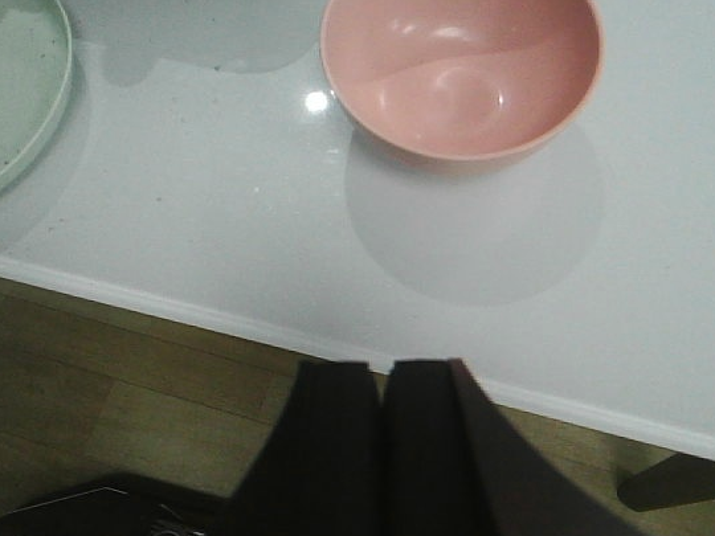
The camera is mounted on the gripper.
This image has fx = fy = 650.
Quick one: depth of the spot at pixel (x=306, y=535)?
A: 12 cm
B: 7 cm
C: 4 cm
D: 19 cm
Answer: B
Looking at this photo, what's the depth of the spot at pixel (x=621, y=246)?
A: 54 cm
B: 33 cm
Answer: B
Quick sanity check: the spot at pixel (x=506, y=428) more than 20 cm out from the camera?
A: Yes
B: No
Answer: B
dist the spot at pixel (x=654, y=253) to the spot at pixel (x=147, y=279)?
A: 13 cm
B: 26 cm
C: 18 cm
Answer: B
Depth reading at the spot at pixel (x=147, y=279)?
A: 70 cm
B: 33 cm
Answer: B
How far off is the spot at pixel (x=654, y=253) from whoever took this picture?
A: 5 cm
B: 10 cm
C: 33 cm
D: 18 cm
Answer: C
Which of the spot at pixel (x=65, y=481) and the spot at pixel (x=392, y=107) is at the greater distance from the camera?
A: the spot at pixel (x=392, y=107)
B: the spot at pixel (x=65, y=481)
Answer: B
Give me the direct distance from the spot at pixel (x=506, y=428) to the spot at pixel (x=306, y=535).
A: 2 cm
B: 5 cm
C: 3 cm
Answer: C
